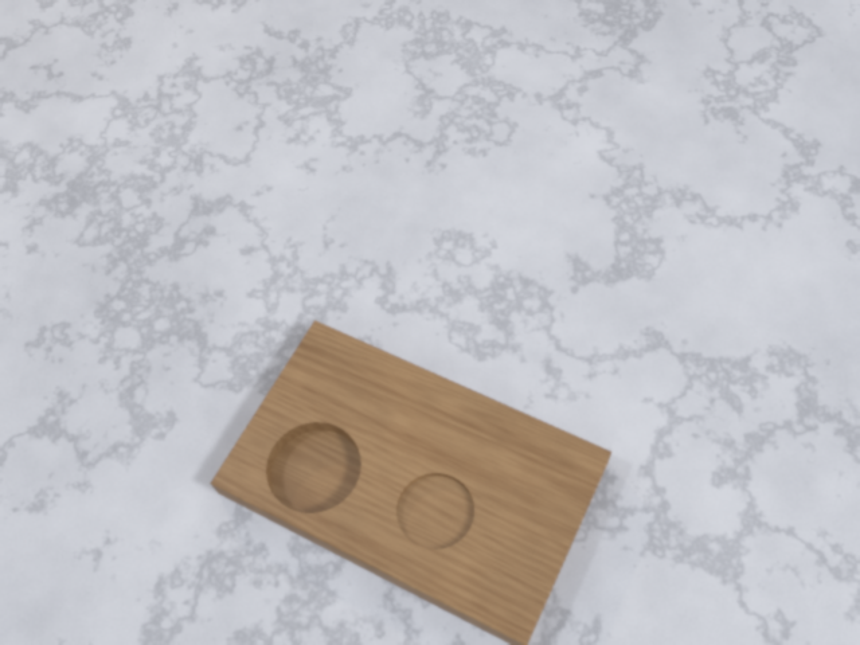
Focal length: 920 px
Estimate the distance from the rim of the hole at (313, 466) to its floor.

1 centimetre

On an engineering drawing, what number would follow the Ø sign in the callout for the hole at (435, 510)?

3 centimetres

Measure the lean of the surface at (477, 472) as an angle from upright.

90 degrees

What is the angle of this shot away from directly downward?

29 degrees

